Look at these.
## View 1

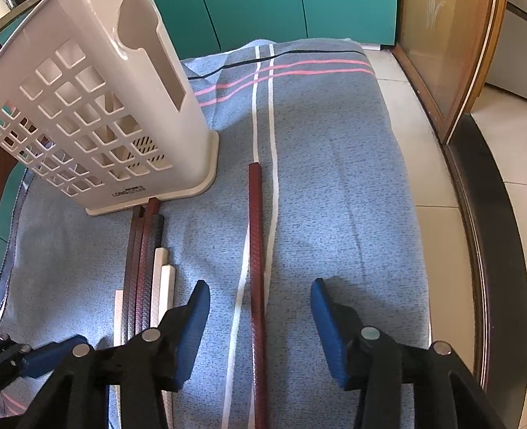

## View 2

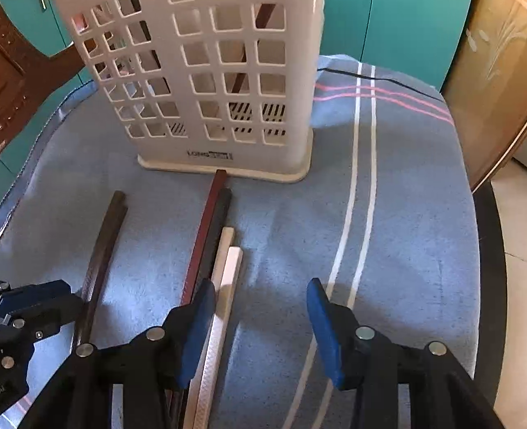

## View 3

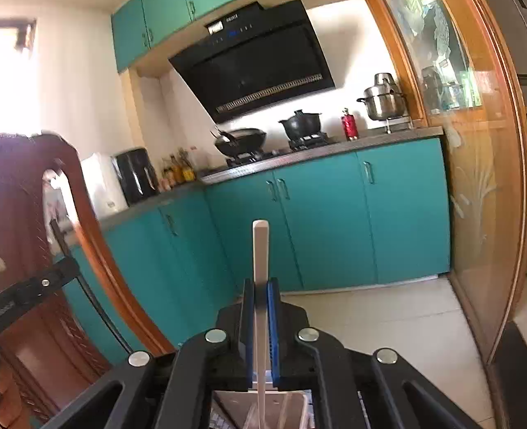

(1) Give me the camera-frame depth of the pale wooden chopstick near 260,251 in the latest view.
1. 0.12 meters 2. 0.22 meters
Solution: 1.
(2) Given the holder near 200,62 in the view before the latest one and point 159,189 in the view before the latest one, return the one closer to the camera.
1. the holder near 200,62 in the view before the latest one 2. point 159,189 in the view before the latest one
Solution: 1.
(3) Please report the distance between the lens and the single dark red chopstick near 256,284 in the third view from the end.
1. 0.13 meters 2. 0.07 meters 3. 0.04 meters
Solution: 1.
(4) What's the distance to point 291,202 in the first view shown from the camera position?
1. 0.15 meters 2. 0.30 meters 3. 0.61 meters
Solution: 1.
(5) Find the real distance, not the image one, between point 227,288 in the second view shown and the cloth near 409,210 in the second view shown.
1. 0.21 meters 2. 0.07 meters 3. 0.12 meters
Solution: 3.
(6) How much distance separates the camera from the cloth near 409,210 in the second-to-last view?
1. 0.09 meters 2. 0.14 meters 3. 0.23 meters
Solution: 2.
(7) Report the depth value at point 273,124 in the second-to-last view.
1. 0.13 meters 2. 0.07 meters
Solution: 1.
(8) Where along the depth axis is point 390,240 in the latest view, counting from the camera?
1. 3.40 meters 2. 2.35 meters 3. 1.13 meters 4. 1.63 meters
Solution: 3.
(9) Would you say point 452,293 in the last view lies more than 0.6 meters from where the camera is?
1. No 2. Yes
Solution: 2.
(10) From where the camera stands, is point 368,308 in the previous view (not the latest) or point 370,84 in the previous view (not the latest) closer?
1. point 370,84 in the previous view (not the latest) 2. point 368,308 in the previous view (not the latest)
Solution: 2.
